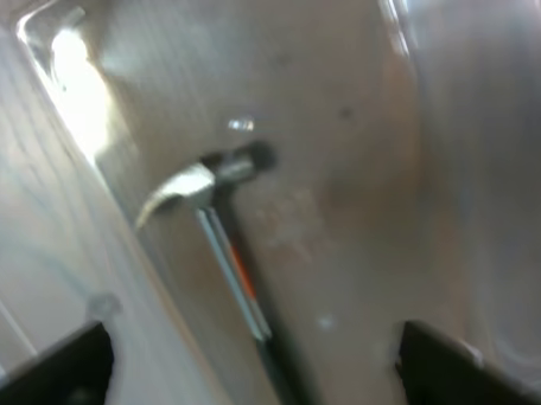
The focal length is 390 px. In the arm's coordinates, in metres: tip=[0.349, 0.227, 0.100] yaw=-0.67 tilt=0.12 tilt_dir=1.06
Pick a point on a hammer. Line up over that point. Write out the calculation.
Hammer: at (223, 169)
Spot straight below the gripper: (258, 214)
Gap right in the picture ≈ -0.018 m
Gap up in the picture ≈ 0.023 m
Picture right, in the arm's axes = (cos(yaw), sin(yaw)) = (cos(-0.67), sin(-0.67)) = (0.784, -0.621)
Picture up, in the arm's axes = (-sin(yaw), cos(yaw)) = (0.621, 0.784)
Move = gap right · picture right + gap up · picture up = -0.018 · (0.784, -0.621) + 0.023 · (0.621, 0.784) = (0.000, 0.029) m
New position = tip + move = (0.349, 0.227) + (0.000, 0.029) = (0.349, 0.256) m
Distance to move = √(0.000² + 0.029²) = 0.029 m
Lined up before moving (within 0.02 m)? 0.029 ≥ 0.02, so no
